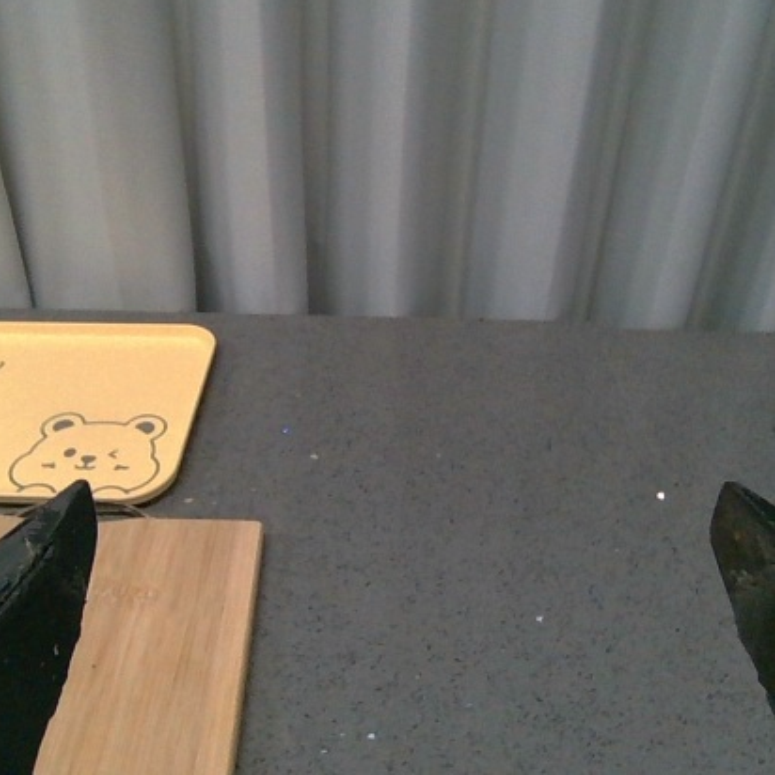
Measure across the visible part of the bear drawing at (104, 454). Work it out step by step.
Actual span: about 9.7 cm
Edge pixels: (25, 453), (155, 456)
Span in the image = sqrt((155 - 25)^2 + (456 - 453)^2) = 130 px
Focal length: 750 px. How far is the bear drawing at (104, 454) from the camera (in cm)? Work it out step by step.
Distance from the camera = focal length * actual span / span in the image = 750 * 9.7 / 130 = 56.0 cm
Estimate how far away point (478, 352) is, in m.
0.676
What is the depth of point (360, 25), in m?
0.622
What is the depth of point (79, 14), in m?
0.583
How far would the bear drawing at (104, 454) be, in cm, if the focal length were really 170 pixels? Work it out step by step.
Distance from the camera = focal length * actual span / span in the image = 170 * 9.7 / 130 = 12.7 cm
